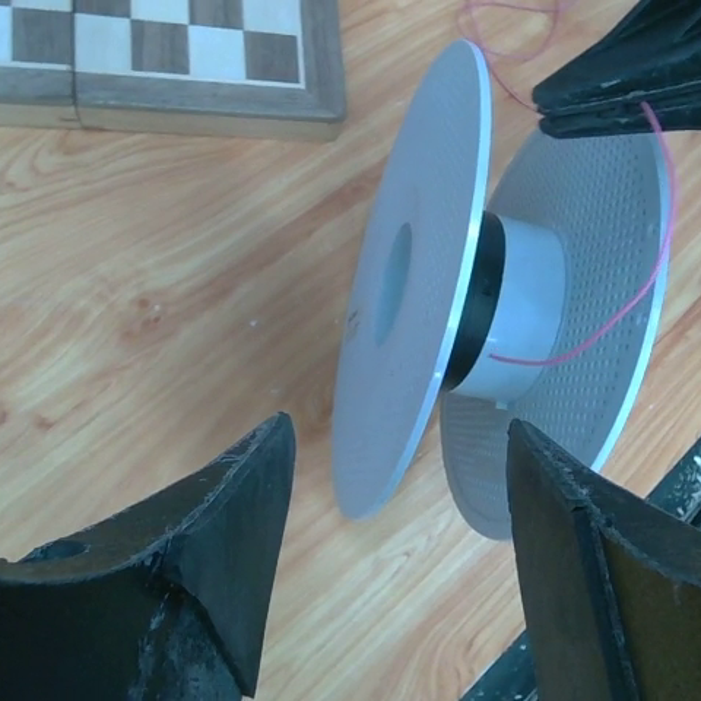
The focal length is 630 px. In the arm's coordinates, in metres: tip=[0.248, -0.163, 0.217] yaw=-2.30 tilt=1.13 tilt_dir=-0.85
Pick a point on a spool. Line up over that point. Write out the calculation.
Spool: pixel (498, 281)
Spot straight below the gripper: (331, 459)
Error right in the picture ~ 0.044 m
Error up in the picture ~ 0.056 m
Picture right, in the arm's axes = (cos(yaw), sin(yaw)) = (cos(-2.30), sin(-2.30)) = (-0.666, -0.746)
Picture up, in the arm's axes = (-sin(yaw), cos(yaw)) = (0.746, -0.666)
Move = error right * picture right + error up * picture up = 0.044 * (-0.666, -0.746) + 0.056 * (0.746, -0.666) = (0.012, -0.070) m
New position = tip + move = (0.248, -0.163) + (0.012, -0.070) = (0.260, -0.233) m
Length of the move = sqrt(0.012**2 + (-0.070)**2) = 0.071 m
Lined up to begin with (within 0.02 m)? 0.071 >= 0.02, so no
